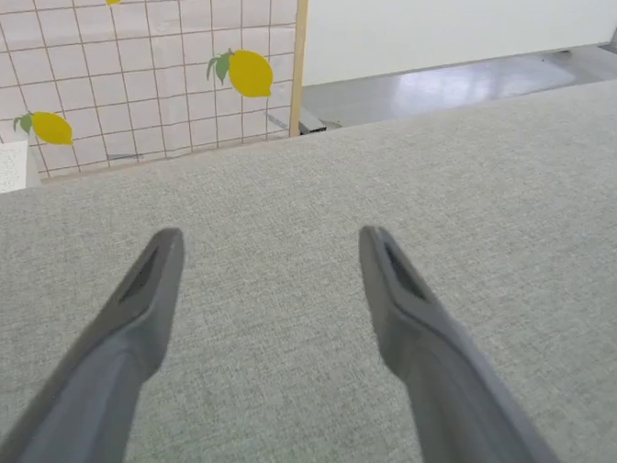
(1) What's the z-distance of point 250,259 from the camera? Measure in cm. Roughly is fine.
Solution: 19 cm.
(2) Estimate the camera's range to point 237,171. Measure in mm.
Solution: 253 mm.
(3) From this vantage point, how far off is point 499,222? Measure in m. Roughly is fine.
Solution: 0.23 m.
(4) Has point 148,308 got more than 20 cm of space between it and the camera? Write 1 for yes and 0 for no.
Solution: 0
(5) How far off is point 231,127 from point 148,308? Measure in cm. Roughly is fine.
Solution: 78 cm.
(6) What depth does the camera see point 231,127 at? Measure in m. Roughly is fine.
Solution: 0.82 m.
